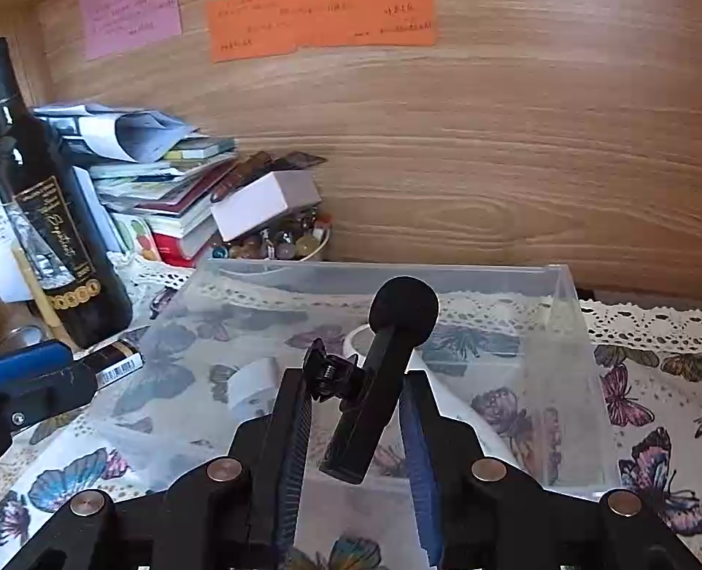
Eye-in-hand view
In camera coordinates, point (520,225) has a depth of 370 mm.
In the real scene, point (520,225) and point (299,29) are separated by 252 mm, point to point.
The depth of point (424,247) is 414 mm.
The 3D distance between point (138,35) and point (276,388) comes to 376 mm.
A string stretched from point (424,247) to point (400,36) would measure 191 mm.
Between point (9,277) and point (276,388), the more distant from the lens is point (9,277).
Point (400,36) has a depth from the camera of 310 mm.
